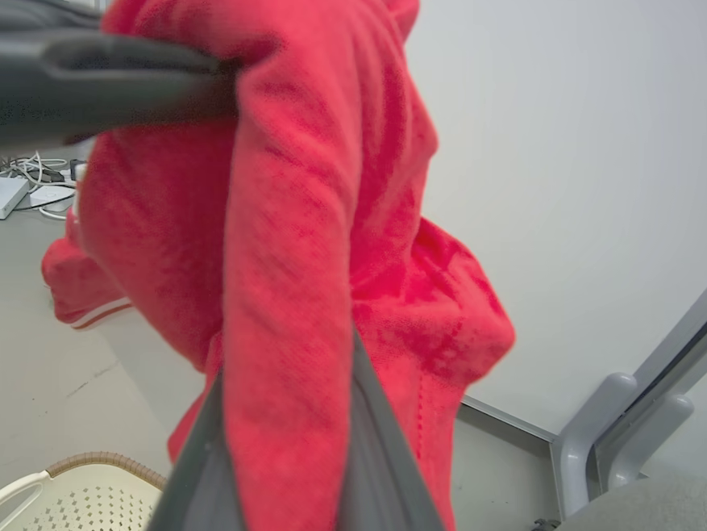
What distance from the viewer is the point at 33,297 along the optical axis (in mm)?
725

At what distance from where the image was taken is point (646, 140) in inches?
19.50

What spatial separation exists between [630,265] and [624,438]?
301 mm

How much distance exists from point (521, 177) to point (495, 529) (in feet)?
1.715

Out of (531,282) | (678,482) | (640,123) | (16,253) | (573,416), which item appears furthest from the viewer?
(16,253)

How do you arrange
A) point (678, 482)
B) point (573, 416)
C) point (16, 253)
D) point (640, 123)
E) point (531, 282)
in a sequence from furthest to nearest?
1. point (16, 253)
2. point (573, 416)
3. point (531, 282)
4. point (640, 123)
5. point (678, 482)

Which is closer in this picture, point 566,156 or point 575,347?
point 566,156

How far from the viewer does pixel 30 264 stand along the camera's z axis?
2.624 ft

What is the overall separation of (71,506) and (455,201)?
1.999 ft

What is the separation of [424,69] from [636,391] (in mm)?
564

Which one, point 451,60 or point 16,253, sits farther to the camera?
point 16,253

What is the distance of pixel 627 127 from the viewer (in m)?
0.495

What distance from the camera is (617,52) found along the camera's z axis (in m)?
0.467

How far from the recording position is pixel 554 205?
21.87 inches

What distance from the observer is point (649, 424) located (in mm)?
640

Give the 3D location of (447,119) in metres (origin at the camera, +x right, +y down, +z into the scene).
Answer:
(0.124, -0.196, 0.548)

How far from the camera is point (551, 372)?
66.1 cm

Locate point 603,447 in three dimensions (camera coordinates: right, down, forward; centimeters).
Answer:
(40.8, 29.8, 68.6)

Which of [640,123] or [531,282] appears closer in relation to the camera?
[640,123]

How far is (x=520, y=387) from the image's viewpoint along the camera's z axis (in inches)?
27.17

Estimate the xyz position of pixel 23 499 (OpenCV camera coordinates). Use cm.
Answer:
(-31.6, 22.7, 32.9)

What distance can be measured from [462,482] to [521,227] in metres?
0.427

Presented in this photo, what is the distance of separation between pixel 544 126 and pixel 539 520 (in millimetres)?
575
